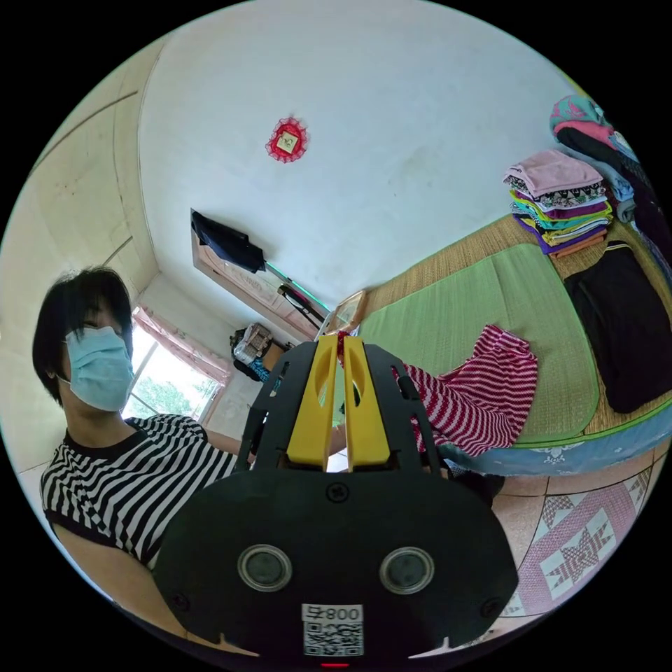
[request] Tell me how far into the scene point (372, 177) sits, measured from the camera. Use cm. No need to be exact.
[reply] Estimated at 86 centimeters.
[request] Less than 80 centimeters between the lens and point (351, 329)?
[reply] no
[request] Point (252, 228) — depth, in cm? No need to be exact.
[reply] Close to 148 centimeters.
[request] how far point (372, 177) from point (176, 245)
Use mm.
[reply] They're about 2855 millimeters apart.
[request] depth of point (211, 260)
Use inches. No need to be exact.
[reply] Estimated at 88 inches.
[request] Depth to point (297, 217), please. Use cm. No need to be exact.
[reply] Roughly 125 centimeters.
